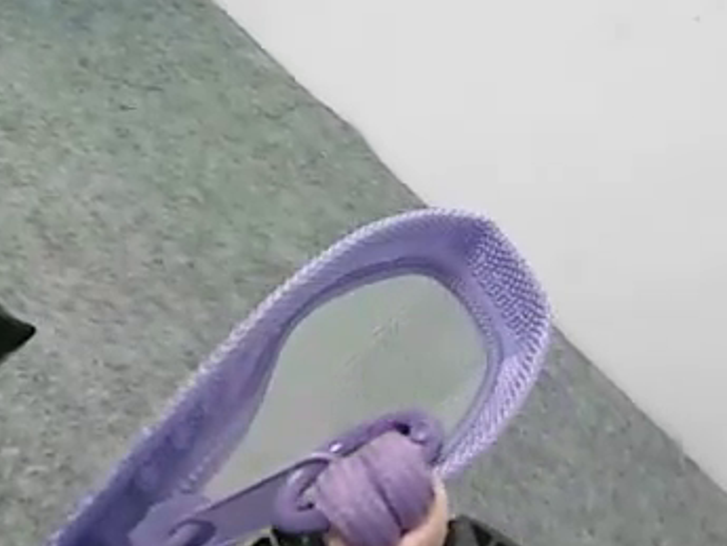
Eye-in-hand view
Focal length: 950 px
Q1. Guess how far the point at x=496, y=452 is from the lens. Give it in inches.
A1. 18.0

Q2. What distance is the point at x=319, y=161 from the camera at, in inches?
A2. 22.2

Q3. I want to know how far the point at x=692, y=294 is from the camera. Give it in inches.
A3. 19.2

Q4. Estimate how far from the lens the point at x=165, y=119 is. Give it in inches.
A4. 21.0

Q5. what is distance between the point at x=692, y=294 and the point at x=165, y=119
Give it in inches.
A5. 11.7

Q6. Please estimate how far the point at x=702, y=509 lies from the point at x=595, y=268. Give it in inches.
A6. 5.6

